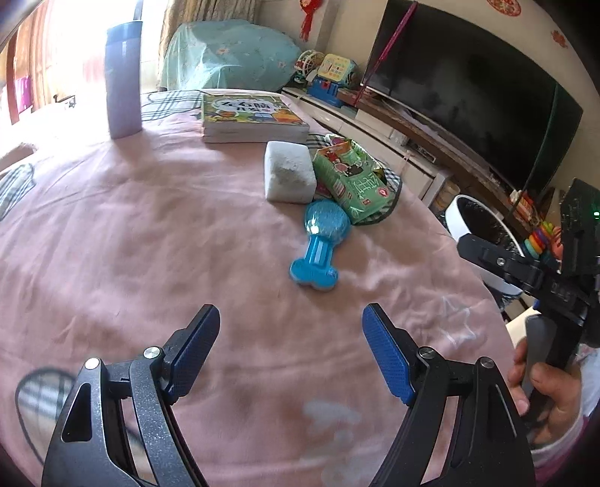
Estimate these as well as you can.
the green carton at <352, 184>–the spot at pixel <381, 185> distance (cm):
3.6
